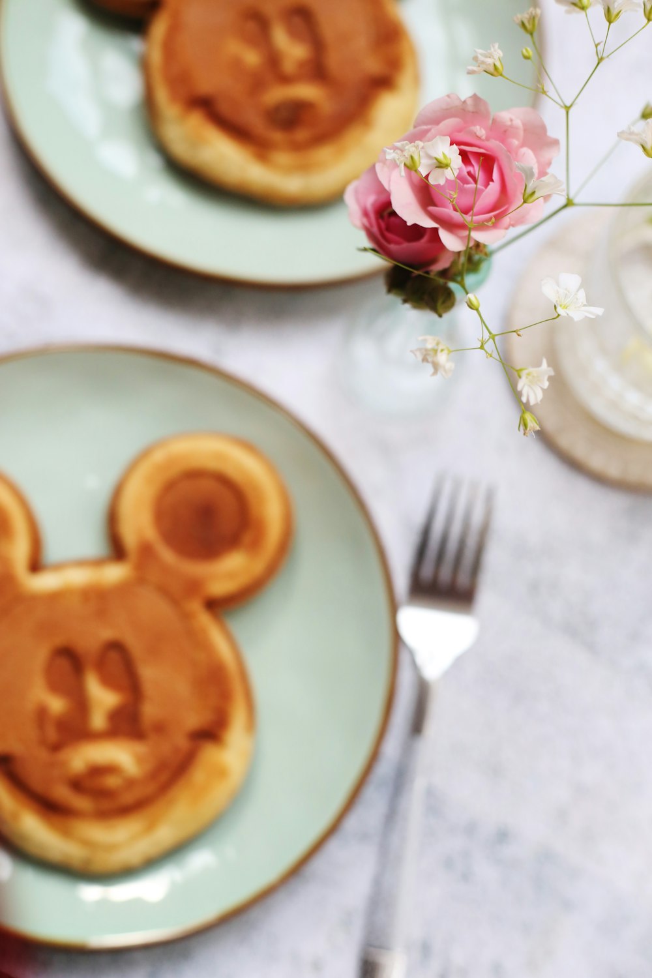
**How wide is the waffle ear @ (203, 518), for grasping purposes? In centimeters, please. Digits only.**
5.8

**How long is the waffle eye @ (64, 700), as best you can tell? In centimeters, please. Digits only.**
3.4

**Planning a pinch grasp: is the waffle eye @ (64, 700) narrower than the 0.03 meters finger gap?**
yes

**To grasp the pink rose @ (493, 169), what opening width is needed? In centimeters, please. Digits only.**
4.3

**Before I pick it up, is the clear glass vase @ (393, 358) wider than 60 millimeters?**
no

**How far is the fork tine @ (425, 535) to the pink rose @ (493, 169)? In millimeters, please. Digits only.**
181

